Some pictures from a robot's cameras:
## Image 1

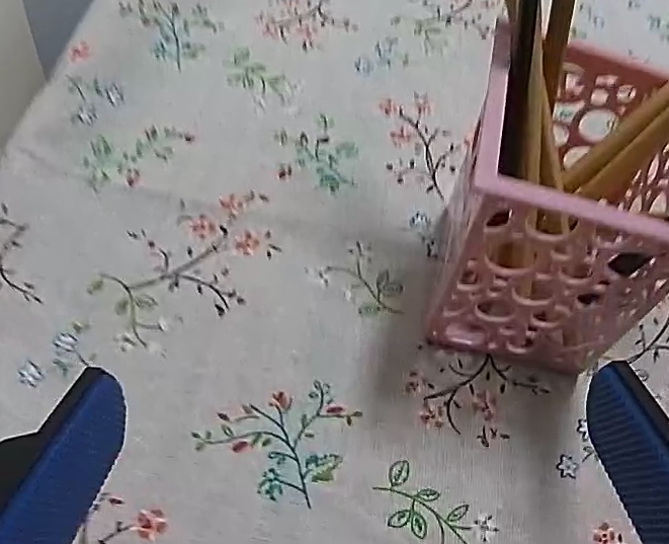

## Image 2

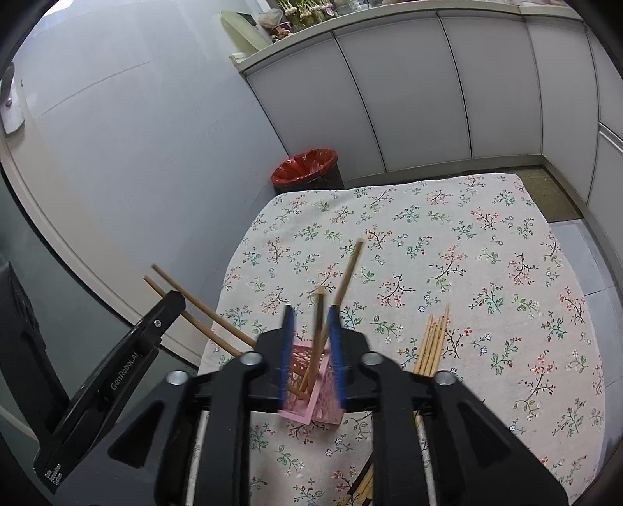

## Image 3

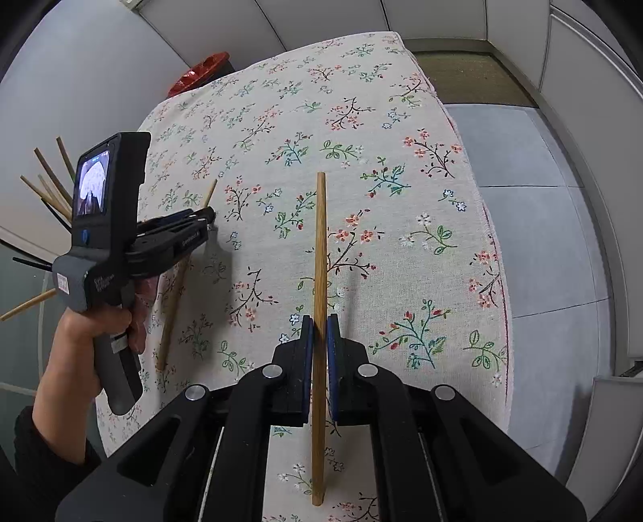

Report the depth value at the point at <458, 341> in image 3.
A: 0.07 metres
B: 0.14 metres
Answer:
B
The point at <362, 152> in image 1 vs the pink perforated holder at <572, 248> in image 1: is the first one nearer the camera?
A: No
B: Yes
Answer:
A
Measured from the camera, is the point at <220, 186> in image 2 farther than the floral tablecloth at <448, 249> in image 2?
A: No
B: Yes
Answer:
B
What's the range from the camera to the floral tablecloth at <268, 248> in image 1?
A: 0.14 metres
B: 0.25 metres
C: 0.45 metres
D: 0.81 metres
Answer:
B
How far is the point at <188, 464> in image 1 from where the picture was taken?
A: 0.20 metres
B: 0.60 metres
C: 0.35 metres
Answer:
A
